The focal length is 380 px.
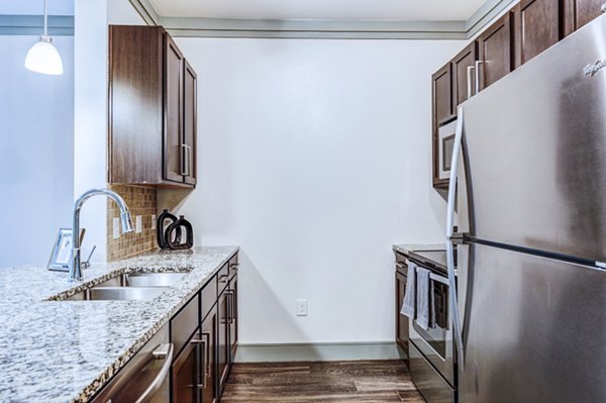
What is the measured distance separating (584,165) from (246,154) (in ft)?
7.98

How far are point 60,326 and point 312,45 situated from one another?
2704 mm

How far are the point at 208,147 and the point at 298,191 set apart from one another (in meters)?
0.80

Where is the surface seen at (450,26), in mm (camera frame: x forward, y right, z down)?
(3117, 1212, -1432)

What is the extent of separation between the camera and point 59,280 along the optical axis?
1.67 metres

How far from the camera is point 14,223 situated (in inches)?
109

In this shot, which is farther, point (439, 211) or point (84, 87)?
point (439, 211)

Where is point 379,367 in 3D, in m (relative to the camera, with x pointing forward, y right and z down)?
(2.92, 0.59, 1.27)

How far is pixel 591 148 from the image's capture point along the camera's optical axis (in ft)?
2.99

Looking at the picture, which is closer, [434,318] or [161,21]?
[434,318]

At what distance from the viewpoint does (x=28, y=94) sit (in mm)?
2744

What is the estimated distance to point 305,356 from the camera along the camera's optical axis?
3031 mm

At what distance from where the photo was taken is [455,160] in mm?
1551

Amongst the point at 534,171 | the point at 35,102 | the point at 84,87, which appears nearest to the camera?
the point at 534,171

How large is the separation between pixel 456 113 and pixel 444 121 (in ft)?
0.59

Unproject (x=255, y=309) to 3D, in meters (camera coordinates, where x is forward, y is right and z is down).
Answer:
(3.04, -0.38, 0.86)

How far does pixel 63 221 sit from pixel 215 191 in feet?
3.65

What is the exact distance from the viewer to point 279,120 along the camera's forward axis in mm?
3070

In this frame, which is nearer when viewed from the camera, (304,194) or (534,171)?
(534,171)

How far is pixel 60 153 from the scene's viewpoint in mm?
2760

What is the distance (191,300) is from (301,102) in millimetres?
1991

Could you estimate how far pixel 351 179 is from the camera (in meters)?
3.09

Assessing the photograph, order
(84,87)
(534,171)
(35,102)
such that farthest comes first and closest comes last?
(35,102)
(84,87)
(534,171)
